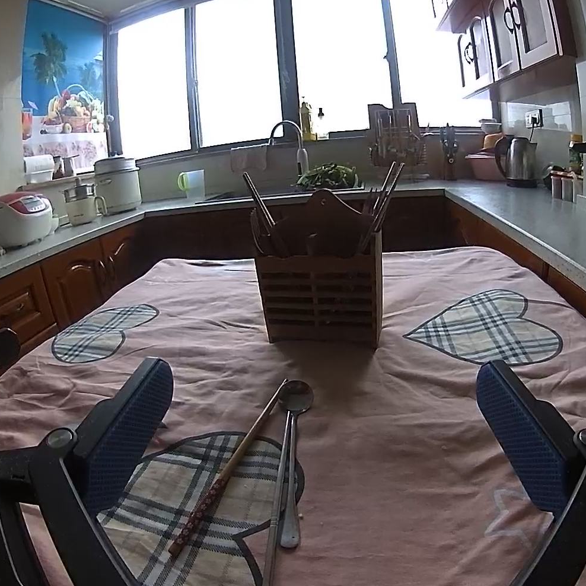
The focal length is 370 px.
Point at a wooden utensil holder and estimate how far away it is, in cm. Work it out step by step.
Pixel: (312, 298)
Edge pixels: (263, 310), (382, 289)
Size in pixels = sqrt((382 - 263)**2 + (310 - 289)**2) = 121 px
True size ~ 15.1 cm
Distance = focal length * true size / size in pixels = 370 * 15.1 / 121 = 46.2 cm
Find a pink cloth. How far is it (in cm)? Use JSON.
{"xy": [421, 521], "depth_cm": 19.0}
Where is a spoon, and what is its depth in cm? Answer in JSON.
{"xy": [296, 397], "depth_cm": 33.2}
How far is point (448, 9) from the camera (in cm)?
143.5
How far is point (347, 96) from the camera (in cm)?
213.2
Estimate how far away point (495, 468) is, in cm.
21.4
